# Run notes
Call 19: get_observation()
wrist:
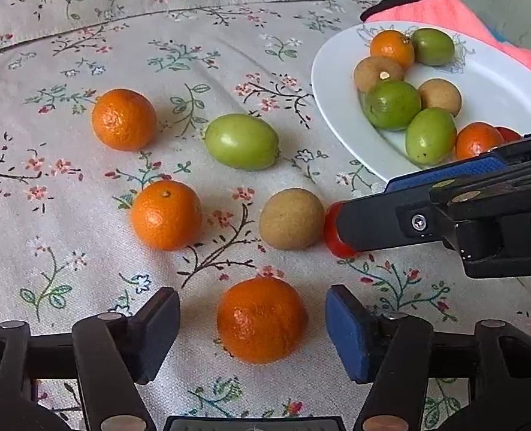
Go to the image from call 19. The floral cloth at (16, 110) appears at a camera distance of 0.229 meters.
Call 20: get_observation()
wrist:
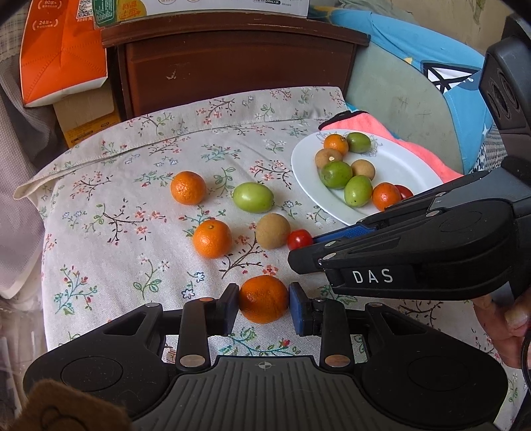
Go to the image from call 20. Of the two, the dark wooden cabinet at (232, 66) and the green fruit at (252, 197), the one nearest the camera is the green fruit.
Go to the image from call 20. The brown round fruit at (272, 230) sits 0.188 meters from the camera.
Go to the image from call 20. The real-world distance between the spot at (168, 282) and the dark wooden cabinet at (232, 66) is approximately 0.334 meters.
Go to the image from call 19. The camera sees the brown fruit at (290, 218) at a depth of 0.183 meters.
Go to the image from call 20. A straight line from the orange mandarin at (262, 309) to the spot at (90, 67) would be 0.442 meters long.
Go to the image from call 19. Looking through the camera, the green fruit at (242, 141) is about 0.210 meters away.
